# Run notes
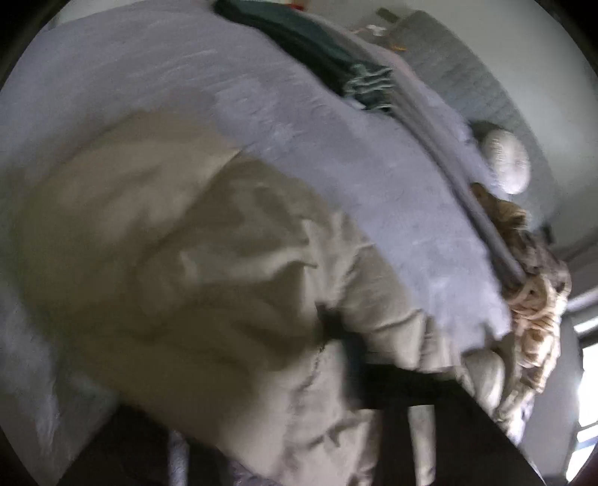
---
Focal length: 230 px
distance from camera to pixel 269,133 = 143 mm
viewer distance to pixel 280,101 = 168 mm
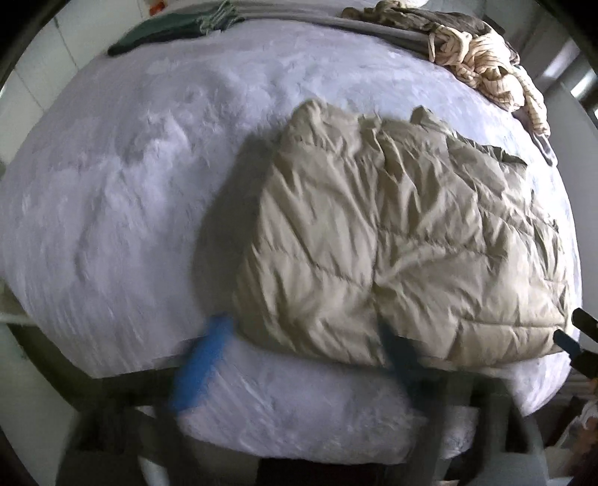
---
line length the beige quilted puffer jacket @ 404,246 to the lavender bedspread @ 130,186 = 311 mm
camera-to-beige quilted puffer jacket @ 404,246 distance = 172 mm
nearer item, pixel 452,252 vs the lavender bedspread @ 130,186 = pixel 452,252
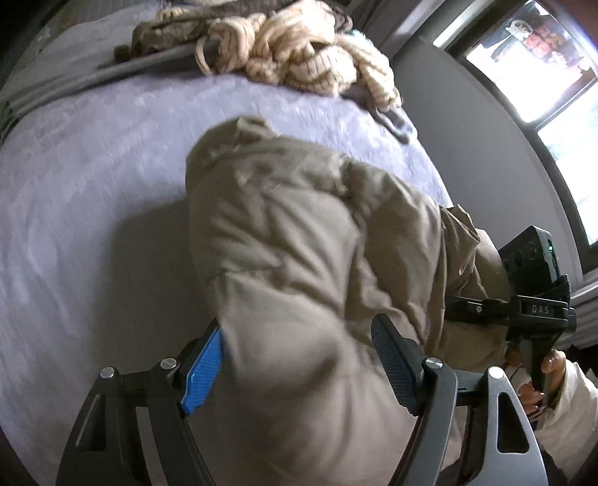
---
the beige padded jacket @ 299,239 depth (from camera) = 148 mm
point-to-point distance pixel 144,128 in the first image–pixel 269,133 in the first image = 84 mm
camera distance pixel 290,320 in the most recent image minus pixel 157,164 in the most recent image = -142 mm
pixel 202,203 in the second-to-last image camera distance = 218 mm
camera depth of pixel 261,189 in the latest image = 145 mm
